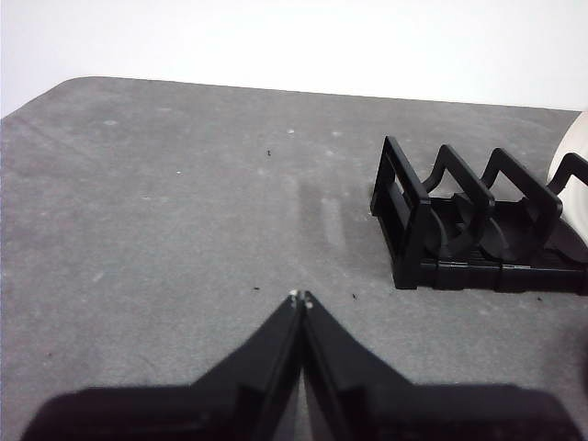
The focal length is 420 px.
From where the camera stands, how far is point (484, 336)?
28.7 cm

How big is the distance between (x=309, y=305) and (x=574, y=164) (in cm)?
36.8

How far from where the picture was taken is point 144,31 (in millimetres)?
695

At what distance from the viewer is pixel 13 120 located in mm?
528

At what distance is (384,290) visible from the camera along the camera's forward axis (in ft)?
1.039

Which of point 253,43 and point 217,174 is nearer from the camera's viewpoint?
point 217,174

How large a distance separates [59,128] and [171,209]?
248mm

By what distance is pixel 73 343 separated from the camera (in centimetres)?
25.3

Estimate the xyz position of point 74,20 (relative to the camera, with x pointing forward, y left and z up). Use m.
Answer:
(0.678, 0.366, 0.325)

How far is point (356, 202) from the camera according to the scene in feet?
1.404

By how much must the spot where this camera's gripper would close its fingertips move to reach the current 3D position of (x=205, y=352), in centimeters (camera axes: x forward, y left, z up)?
(12.2, 5.8, -5.3)

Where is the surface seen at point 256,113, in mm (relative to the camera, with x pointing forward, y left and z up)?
(631, 67, 163)

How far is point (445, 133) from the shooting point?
629mm

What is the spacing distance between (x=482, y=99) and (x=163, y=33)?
23.04 inches

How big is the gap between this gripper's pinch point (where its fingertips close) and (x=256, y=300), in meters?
0.168

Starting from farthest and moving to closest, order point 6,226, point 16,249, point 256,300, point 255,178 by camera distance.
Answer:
point 255,178 → point 6,226 → point 16,249 → point 256,300

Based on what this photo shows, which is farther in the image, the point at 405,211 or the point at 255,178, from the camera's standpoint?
the point at 255,178

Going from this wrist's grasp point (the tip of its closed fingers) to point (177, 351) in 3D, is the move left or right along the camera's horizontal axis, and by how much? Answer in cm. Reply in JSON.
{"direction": "left", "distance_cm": 7.4}

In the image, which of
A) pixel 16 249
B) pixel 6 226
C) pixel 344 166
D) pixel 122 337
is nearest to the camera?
pixel 122 337

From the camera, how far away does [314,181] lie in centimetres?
46.0

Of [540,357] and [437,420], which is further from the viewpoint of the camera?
[540,357]

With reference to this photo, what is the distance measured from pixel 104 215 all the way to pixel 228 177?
0.130m

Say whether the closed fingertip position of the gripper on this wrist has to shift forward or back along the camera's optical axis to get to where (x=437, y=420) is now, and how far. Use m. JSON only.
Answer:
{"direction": "back", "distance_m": 0.081}

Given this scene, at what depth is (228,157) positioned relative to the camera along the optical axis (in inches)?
19.32

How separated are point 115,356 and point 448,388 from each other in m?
0.237

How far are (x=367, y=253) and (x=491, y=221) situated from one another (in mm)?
115

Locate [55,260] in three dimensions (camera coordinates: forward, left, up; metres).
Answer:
(0.313, 0.183, -0.029)
